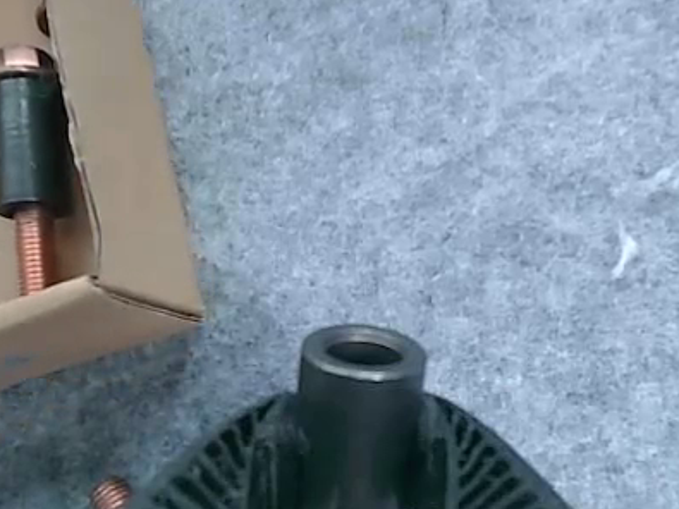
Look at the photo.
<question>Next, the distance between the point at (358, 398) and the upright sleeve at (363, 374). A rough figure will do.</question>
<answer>about 4 mm</answer>
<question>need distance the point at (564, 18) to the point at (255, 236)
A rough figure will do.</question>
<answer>about 96 mm</answer>
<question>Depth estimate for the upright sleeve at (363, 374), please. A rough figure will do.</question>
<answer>about 113 mm</answer>
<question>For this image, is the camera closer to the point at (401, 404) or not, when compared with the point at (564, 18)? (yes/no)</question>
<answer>yes</answer>
